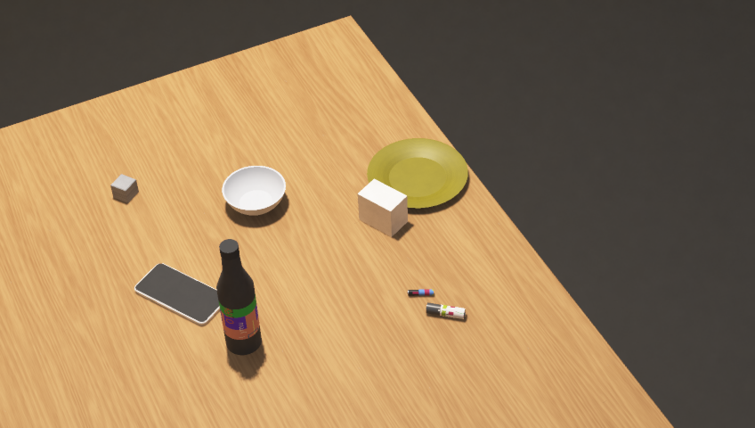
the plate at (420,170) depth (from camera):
2.64 m
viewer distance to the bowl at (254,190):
2.62 m
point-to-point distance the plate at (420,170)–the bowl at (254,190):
0.31 m
